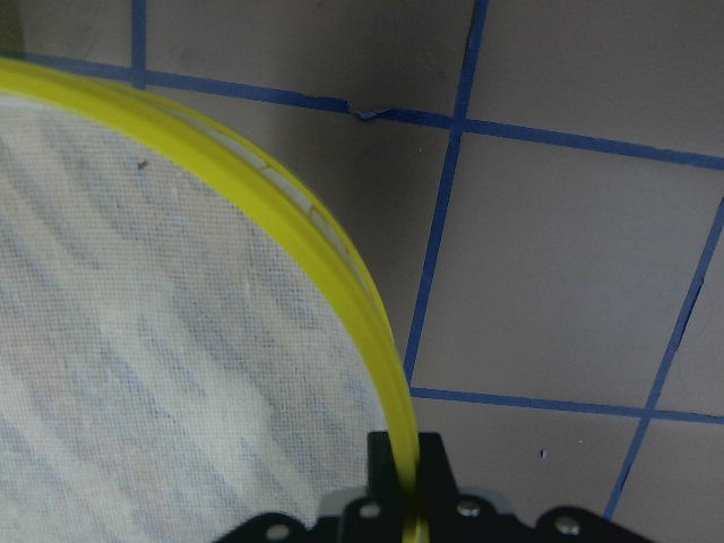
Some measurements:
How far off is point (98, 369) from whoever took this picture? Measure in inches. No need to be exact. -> Point (98, 369) sits about 8in away.
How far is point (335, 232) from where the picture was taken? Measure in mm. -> The camera is 137mm from point (335, 232).
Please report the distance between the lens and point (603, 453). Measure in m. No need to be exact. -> The depth is 0.52m.
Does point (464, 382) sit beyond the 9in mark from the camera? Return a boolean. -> true
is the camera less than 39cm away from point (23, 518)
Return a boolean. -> true
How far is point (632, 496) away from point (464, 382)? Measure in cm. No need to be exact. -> Looks like 23cm.
